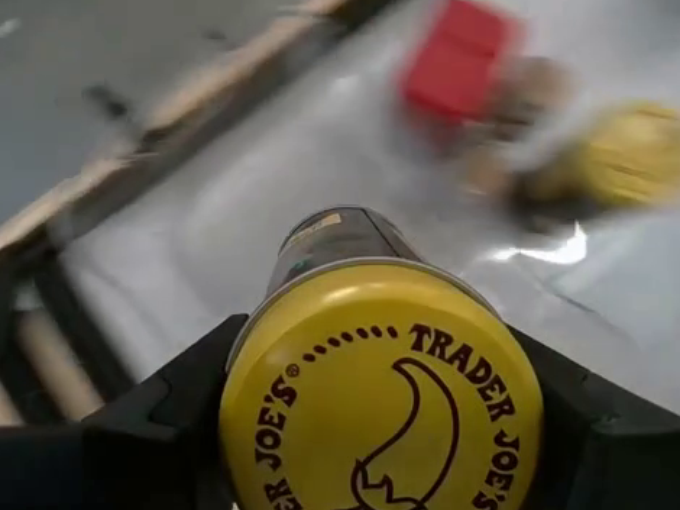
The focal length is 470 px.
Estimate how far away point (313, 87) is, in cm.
33.5
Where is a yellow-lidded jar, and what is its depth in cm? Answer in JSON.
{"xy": [381, 387], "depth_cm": 6.6}
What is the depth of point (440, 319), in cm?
6.6
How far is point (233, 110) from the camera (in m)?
0.336
